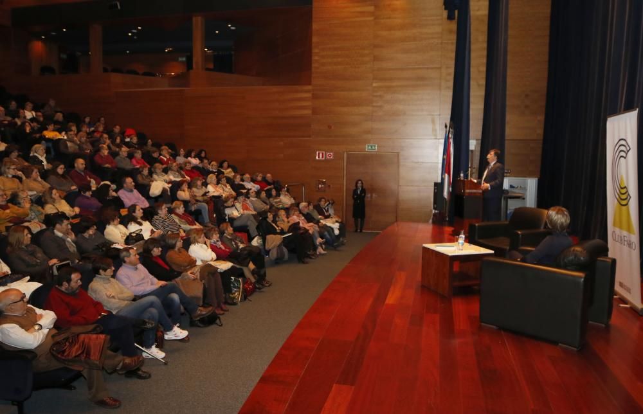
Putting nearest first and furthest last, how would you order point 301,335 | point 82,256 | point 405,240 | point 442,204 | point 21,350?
1. point 21,350
2. point 301,335
3. point 82,256
4. point 405,240
5. point 442,204

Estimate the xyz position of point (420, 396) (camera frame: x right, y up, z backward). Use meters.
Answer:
(0.54, -1.04, -2.71)

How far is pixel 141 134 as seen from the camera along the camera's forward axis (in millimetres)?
11273

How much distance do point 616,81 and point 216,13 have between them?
374 inches

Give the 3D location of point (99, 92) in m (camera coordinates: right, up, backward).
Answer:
(-5.70, 2.95, -12.73)

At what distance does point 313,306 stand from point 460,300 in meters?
1.30

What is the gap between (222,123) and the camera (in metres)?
11.8

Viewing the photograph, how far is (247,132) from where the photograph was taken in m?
11.7

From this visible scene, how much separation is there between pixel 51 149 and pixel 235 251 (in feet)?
15.6

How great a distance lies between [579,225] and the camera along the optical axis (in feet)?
23.9

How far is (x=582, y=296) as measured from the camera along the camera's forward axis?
321 cm

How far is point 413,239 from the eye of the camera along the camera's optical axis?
286 inches

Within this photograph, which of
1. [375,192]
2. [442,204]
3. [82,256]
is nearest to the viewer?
[82,256]

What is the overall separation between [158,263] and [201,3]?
9645 mm

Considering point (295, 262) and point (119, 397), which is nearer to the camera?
point (119, 397)

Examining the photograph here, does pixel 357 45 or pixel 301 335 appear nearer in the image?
pixel 301 335

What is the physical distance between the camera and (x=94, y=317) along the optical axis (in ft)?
11.5

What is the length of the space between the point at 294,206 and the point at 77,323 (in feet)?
18.1

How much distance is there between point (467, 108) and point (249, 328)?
6.02 m

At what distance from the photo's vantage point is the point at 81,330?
3119 millimetres

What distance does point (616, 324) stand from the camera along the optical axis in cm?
379

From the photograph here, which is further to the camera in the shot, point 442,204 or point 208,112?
point 208,112

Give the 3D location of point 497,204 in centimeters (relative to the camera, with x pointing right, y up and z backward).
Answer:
(245, 3, -690)
